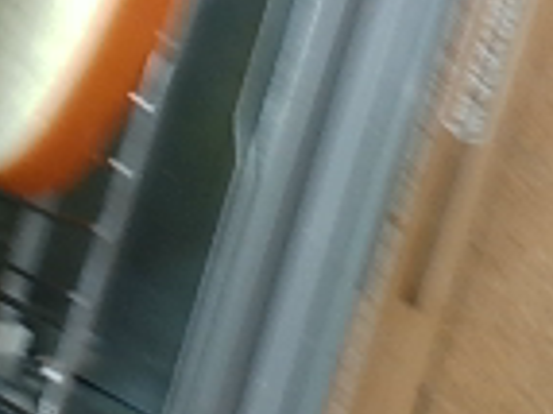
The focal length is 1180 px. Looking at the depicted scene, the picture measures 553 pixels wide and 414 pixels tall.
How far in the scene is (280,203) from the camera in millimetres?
339

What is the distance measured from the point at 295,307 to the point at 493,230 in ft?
0.267

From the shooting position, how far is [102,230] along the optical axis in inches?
12.06

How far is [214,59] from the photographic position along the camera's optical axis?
14.43 inches

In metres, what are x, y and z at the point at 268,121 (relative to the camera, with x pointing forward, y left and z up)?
(0.341, 0.002, 0.025)

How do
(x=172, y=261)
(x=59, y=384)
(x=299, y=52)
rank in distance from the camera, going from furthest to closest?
(x=172, y=261) > (x=299, y=52) > (x=59, y=384)

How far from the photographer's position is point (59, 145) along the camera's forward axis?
0.307 metres

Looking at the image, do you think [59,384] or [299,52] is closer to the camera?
[59,384]

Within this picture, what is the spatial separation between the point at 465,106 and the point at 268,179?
0.191ft

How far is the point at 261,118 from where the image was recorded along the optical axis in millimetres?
343

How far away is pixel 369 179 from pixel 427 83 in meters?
0.031

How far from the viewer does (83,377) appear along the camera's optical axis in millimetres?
400

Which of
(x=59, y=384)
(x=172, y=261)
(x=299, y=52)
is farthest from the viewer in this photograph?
(x=172, y=261)

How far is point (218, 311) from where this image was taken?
0.336 metres

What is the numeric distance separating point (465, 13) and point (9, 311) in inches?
7.64

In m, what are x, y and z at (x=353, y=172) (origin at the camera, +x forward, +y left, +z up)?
(0.337, -0.022, 0.010)

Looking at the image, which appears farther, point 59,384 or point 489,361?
point 489,361

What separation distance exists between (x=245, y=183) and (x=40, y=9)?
0.251 feet

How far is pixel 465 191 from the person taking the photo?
383 millimetres

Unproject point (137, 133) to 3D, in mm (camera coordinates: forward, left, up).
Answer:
(308, 36, 19)

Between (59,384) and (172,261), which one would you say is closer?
(59,384)

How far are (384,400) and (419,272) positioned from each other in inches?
1.63

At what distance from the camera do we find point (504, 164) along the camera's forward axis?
0.387m
